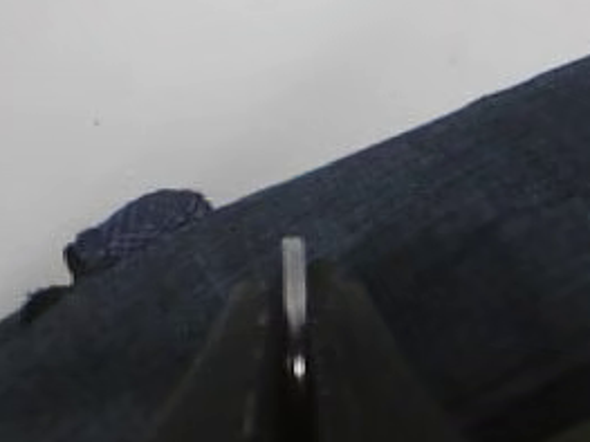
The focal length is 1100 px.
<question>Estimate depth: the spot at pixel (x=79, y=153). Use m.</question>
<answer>0.416</answer>
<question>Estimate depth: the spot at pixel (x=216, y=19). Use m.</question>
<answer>0.446</answer>
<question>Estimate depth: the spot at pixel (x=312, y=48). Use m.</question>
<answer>0.435</answer>
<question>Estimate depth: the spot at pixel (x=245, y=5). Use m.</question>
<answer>0.449</answer>
